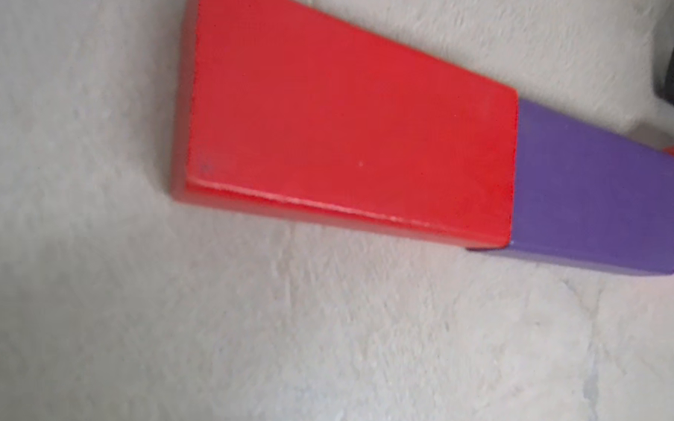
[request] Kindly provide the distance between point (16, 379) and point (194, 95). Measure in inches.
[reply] I'd say 1.7 in.
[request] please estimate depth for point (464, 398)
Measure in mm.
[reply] It's 102 mm away.
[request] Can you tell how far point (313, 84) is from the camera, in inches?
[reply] Roughly 3.3 in from the viewpoint.
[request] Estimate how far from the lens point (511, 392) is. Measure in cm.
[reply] About 10.8 cm from the camera.
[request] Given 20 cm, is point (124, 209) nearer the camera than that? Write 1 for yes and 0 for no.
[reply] 1
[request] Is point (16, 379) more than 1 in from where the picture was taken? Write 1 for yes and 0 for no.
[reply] 1
